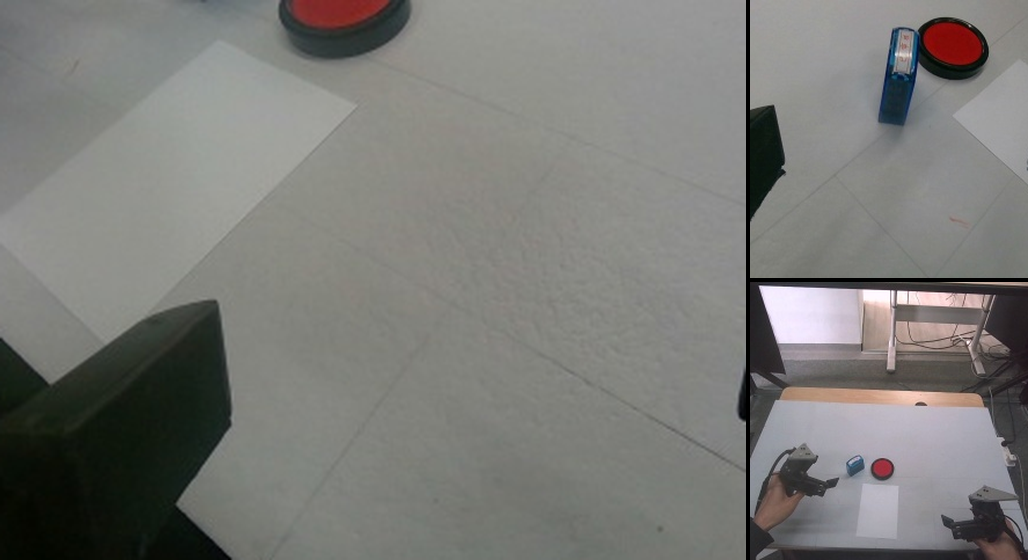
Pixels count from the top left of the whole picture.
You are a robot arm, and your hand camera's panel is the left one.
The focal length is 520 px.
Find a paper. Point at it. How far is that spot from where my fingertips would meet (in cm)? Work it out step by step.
Where the fingertips would meet: pixel (476, 315), depth ≈ 11.2 cm
Paper: pixel (170, 180), depth ≈ 23.7 cm
Forward = object depth - fingertip depth = 23.7 - 11.2 = 12.5 cm
Right of the fingertips ≈ -13.1 cm
Down from the fingertips ≈ -5.5 cm
Straight-line distance = √(forward² + right² + down²) = √(12.5² + (-13.1)² + (-5.5)²) = 18.9 cm
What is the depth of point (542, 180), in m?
0.211
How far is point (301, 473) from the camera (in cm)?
16.8
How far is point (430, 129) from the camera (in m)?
0.232
